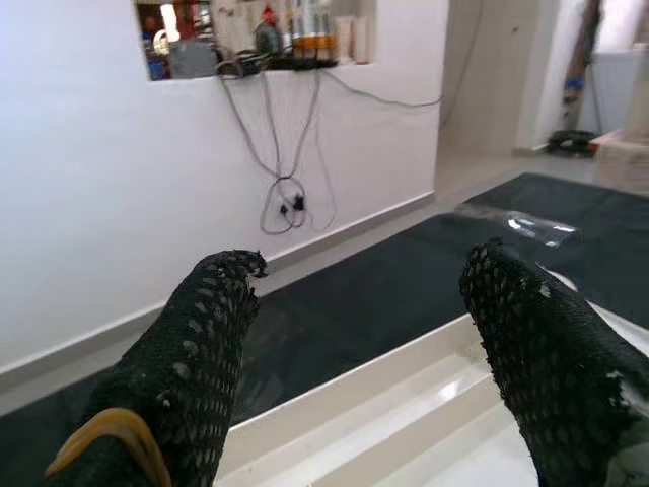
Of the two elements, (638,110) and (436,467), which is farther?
(638,110)

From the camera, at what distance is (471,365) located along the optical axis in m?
0.31

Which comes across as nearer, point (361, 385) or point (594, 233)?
point (361, 385)

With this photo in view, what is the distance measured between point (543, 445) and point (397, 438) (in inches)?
8.07

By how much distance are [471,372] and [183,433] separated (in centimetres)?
28.0

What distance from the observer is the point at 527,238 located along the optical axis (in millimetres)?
513

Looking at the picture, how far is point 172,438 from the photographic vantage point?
6.0cm

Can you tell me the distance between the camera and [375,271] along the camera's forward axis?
1.508ft

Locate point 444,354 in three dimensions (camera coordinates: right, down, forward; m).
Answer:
(0.096, 0.088, 0.318)

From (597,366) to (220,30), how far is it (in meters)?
1.38

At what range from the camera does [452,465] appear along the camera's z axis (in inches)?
9.48

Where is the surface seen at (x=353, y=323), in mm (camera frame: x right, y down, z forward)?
(30, 75, 375)

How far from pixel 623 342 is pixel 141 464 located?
0.07 metres

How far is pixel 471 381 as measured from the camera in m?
0.29

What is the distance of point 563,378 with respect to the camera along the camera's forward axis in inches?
2.53

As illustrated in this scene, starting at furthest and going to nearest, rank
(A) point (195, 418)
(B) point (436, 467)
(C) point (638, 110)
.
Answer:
(C) point (638, 110)
(B) point (436, 467)
(A) point (195, 418)

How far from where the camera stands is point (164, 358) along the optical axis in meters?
0.06

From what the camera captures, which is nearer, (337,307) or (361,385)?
(361,385)

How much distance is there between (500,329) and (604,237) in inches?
20.85

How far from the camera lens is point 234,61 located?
1284mm

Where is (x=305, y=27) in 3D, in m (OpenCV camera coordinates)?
(-0.051, -0.730, 1.400)

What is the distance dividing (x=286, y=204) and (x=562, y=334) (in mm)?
1617

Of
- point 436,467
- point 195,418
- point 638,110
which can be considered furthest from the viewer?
point 638,110
